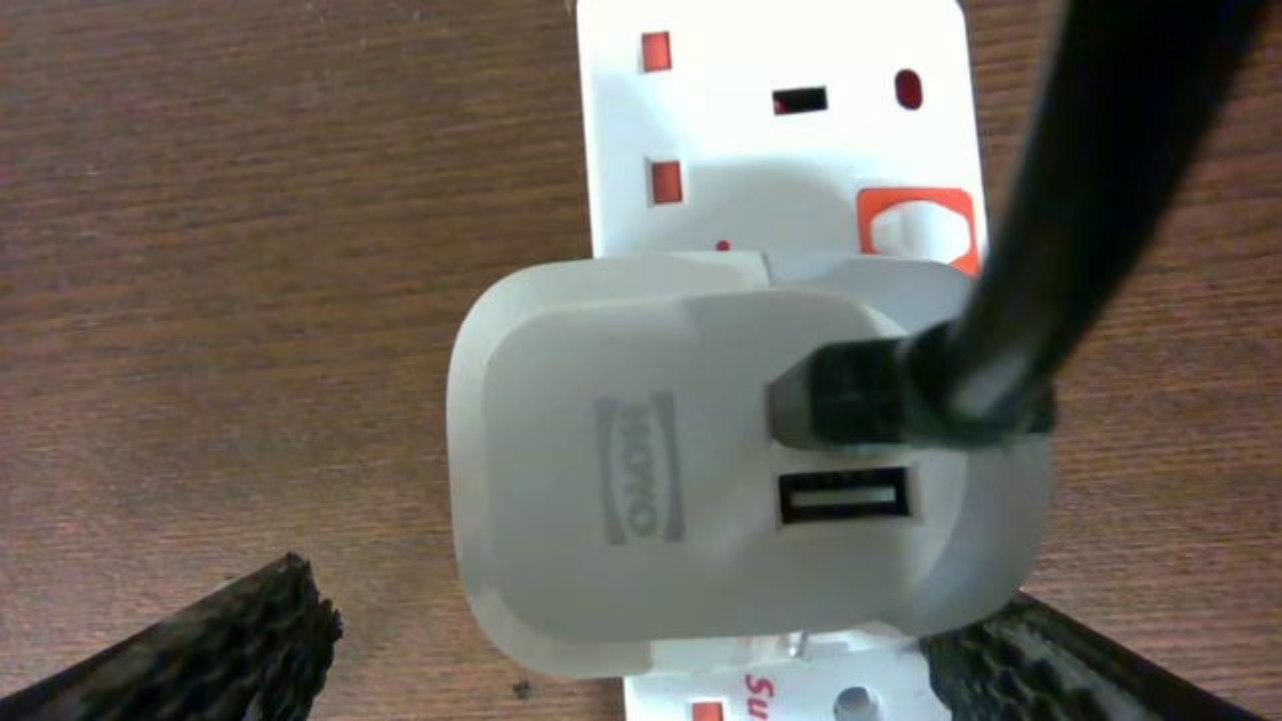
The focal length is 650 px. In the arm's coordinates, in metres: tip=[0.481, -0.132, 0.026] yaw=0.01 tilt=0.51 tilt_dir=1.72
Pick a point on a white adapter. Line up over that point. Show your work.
White adapter: pixel (742, 481)
Spot straight below the gripper: (633, 596)
Offset right in the picture ≈ 0.014 m
Offset up in the picture ≈ 0.019 m
Picture right, in the arm's axes = (cos(yaw), sin(yaw)) = (cos(0.01), sin(0.01)) = (1.000, 0.010)
Picture up, in the arm's axes = (-sin(yaw), cos(yaw)) = (-0.010, 1.000)
Move = offset right * picture right + offset up * picture up = 0.014 * (1.000, 0.010) + 0.019 * (-0.010, 1.000) = (0.014, 0.019) m
Goal = tip + move = (0.481, -0.132) + (0.014, 0.019) = (0.495, -0.113) m
Distance to move = sqrt(0.014^2 + 0.019^2) = 0.024 m
Lined up to begin with (within 0.02 m)? 0.024 >= 0.02, so no
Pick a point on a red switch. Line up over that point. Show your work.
Red switch: pixel (920, 221)
Spot straight below the gripper: (633, 596)
Offset right in the picture ≈ 0.048 m
Offset up in the picture ≈ 0.060 m
Picture right, in the arm's axes = (cos(yaw), sin(yaw)) = (cos(0.01), sin(0.01)) = (1.000, 0.010)
Picture up, in the arm's axes = (-sin(yaw), cos(yaw)) = (-0.010, 1.000)
Move = offset right * picture right + offset up * picture up = 0.048 * (1.000, 0.010) + 0.060 * (-0.010, 1.000) = (0.047, 0.060) m
Goal = tip + move = (0.481, -0.132) + (0.047, 0.060) = (0.528, -0.072) m
Distance to move = sqrt(0.047^2 + 0.060^2) = 0.076 m
Lined up to begin with (within 0.02 m)? 0.076 >= 0.02, so no
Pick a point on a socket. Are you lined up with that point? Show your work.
Socket: pixel (780, 121)
Spot straight below the gripper: (633, 596)
Offset right in the picture ≈ 0.024 m
Offset up in the picture ≈ 0.078 m
Picture right, in the arm's axes = (cos(yaw), sin(yaw)) = (cos(0.01), sin(0.01)) = (1.000, 0.010)
Picture up, in the arm's axes = (-sin(yaw), cos(yaw)) = (-0.010, 1.000)
Move = offset right * picture right + offset up * picture up = 0.024 * (1.000, 0.010) + 0.078 * (-0.010, 1.000) = (0.023, 0.078) m
Goal = tip + move = (0.481, -0.132) + (0.023, 0.078) = (0.504, -0.054) m
Distance to move = sqrt(0.023^2 + 0.078^2) = 0.081 m
Lined up (within 0.02 m)? 0.081 >= 0.02, so no
